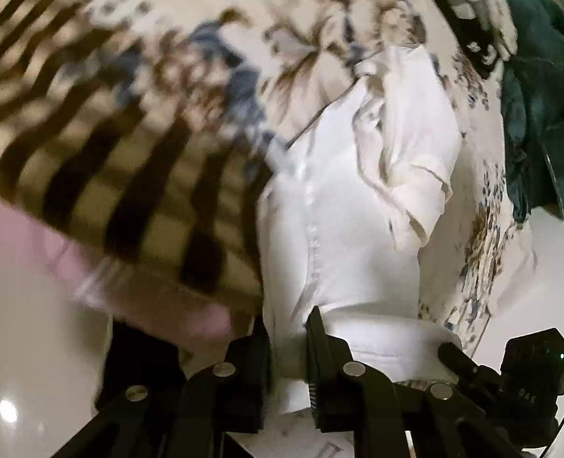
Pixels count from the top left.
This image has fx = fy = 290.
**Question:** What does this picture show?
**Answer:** A black gripper is at a crumpled white cloth lying on patterned fabric with floral and striped designs.

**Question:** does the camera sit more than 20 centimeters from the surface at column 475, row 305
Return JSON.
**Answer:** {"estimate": true}

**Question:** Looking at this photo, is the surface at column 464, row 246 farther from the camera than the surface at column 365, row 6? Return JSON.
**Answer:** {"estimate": true}

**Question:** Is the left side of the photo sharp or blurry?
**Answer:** Somewhat blurry

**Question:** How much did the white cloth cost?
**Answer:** Can't tell from the photo

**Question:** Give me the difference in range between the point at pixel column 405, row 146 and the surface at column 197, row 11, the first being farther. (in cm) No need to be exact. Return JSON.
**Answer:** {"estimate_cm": 11}

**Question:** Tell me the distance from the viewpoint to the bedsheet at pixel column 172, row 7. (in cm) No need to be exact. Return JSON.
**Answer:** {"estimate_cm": 14}

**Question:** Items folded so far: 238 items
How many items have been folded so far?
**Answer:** So far, 238 items have been folded.

